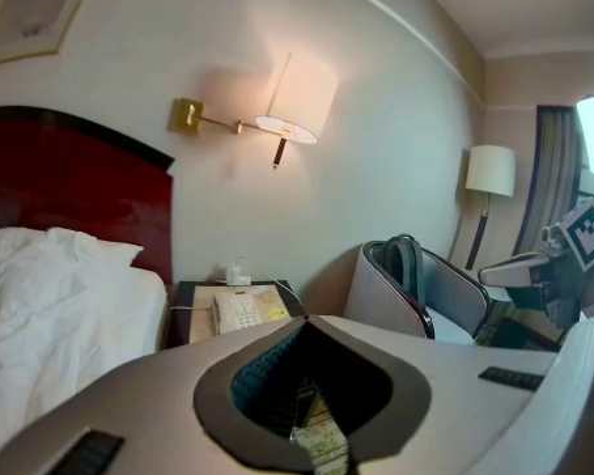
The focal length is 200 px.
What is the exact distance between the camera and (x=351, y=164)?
961 mm

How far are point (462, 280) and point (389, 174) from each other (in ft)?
2.588

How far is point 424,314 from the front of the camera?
643 millimetres

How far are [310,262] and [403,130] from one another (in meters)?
0.987

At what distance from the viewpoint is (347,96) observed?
2.701 feet

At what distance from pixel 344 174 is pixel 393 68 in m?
0.753

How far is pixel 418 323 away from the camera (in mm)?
641

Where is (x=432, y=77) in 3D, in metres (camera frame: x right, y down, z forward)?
(0.979, -1.130, 0.976)

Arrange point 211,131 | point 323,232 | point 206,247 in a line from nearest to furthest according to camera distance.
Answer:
1. point 211,131
2. point 206,247
3. point 323,232

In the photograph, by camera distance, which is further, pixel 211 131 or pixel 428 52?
pixel 428 52

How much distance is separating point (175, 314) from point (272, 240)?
1.682 ft

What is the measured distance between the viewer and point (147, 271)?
0.695m

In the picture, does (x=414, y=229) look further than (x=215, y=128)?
Yes

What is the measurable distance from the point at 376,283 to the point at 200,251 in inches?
31.63

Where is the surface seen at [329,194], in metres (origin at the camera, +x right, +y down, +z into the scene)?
(0.161, -0.217, 0.970)

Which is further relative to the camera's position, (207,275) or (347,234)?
(347,234)

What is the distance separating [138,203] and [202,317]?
49.5cm

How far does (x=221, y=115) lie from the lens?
0.670 m

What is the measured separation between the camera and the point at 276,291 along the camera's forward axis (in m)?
0.907

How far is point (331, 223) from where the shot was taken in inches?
40.77

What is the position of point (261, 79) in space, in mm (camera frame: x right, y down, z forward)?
(-156, -650, 664)

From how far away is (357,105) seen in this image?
860 millimetres

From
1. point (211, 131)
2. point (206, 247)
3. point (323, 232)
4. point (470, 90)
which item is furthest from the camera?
point (470, 90)
